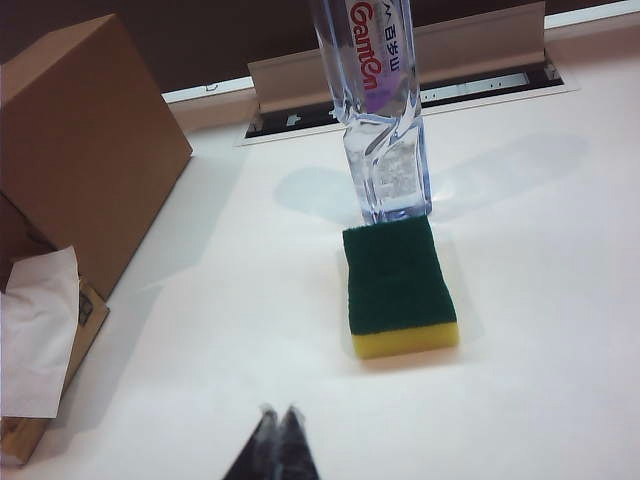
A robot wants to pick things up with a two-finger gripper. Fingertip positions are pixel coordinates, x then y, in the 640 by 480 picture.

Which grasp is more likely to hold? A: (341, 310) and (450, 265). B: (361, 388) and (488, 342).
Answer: A

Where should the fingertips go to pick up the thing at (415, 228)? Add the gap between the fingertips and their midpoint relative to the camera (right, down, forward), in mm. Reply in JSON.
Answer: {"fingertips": [[339, 299], [455, 278]], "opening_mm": 87, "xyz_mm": [53, 38, 339]}

